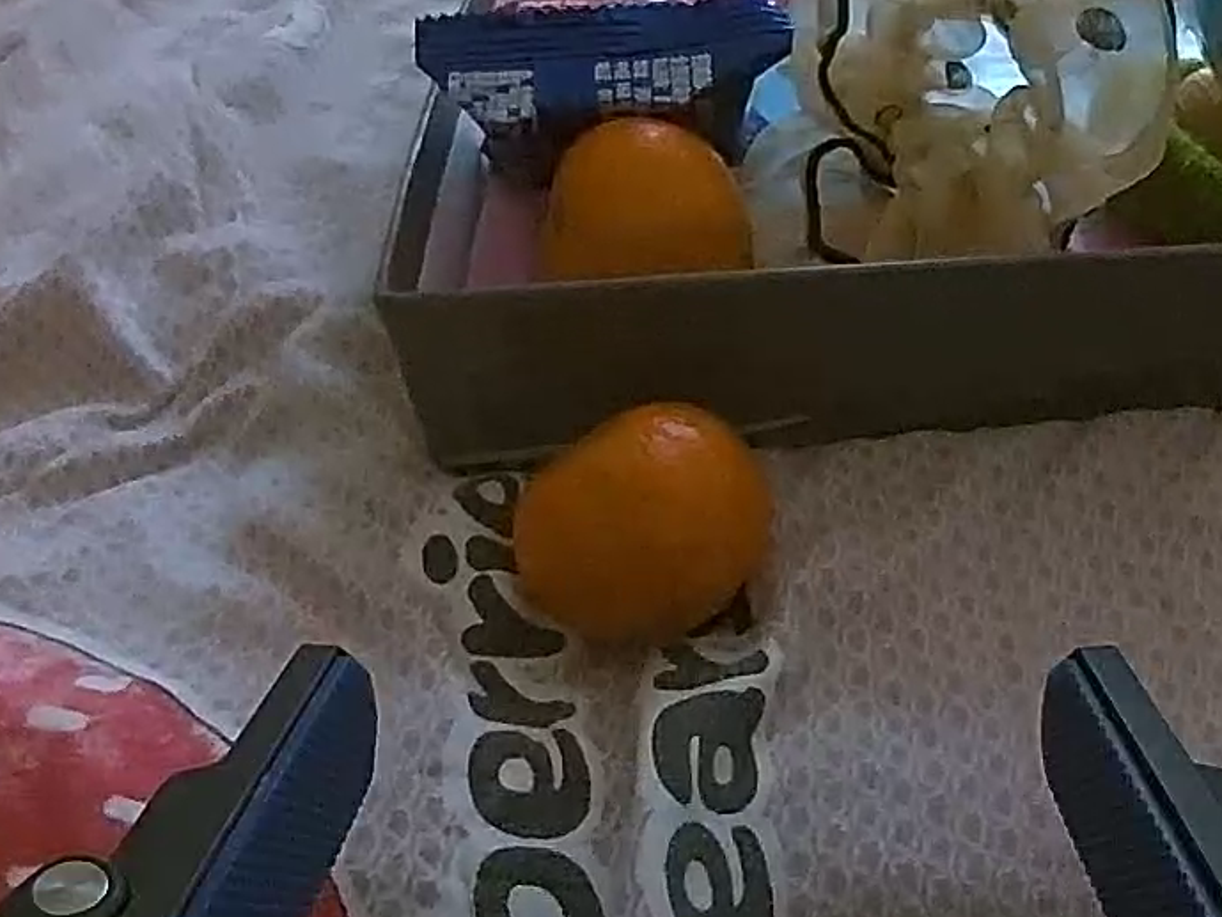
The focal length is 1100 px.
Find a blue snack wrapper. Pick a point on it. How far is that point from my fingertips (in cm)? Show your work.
Where the fingertips would meet: pixel (717, 659), depth: about 13.1 cm
Blue snack wrapper: pixel (605, 62), depth: about 19.4 cm
Ahead = object depth - fingertip depth = 19.4 - 13.1 = 6.3 cm
Right of the fingertips: about -2.1 cm
Down from the fingertips: about -9.2 cm
Straight-line distance = sqrt(ahead^2 + right^2 + down^2) = sqrt(6.3^2 + (-2.1)^2 + (-9.2)^2) = 11.3 cm
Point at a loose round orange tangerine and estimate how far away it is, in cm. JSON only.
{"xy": [641, 518], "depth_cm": 14.8}
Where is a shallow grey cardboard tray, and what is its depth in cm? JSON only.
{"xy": [1022, 346], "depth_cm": 17.8}
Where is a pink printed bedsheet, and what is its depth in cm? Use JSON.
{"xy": [29, 293], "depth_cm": 21.3}
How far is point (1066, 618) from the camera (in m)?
0.154
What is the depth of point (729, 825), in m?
0.133
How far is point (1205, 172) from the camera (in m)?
0.200
